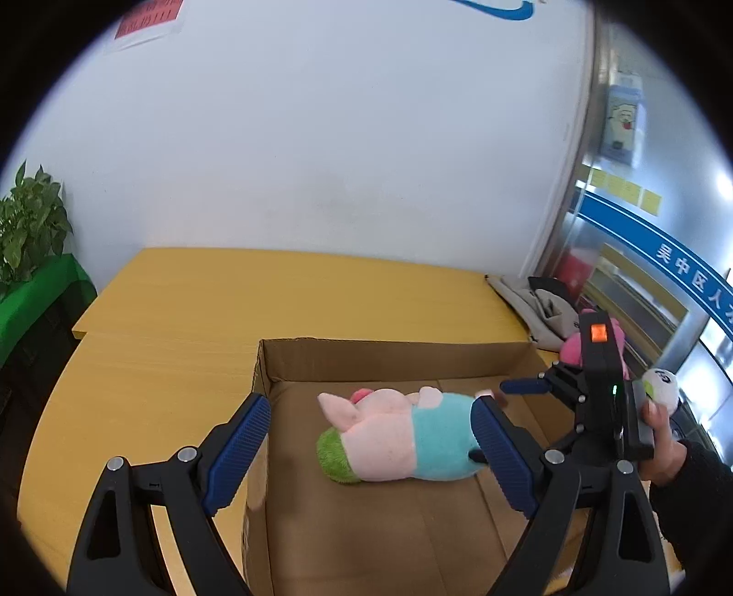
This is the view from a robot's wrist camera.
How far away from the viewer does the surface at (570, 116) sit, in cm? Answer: roughly 58.9 centimetres
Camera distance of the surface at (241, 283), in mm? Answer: roughly 585 millimetres
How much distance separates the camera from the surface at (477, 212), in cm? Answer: roughly 78.9 centimetres
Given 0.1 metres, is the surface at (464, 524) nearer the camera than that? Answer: no
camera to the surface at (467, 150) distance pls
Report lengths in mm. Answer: roughly 669 millimetres
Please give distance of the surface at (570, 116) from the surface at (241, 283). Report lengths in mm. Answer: roughly 1165 millimetres
